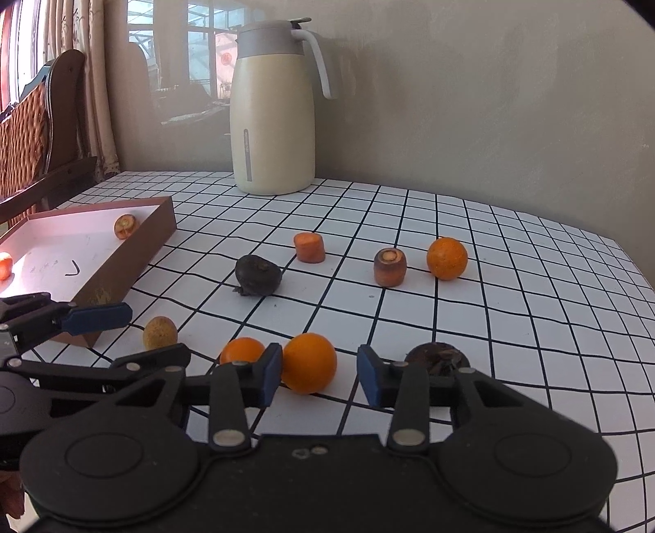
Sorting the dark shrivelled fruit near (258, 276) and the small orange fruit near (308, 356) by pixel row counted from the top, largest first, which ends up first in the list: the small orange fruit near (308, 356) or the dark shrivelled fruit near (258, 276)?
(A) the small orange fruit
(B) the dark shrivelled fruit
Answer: A
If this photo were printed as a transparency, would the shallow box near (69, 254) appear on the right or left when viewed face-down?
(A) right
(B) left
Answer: A
